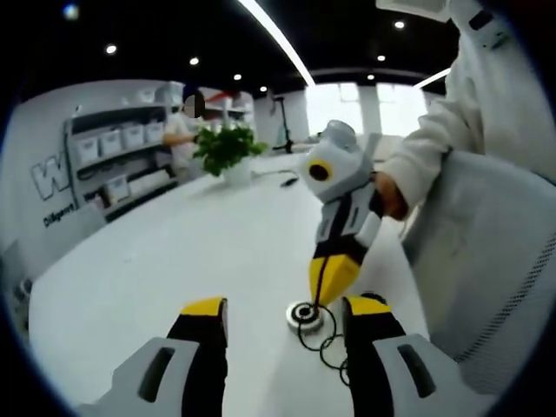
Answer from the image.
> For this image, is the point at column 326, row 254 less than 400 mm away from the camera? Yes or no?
Yes.
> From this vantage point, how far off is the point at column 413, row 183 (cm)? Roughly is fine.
21
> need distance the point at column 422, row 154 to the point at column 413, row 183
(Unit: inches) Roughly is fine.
2
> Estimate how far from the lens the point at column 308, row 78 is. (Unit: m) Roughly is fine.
3.70
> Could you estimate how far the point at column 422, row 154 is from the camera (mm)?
212
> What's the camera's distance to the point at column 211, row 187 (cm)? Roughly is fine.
94
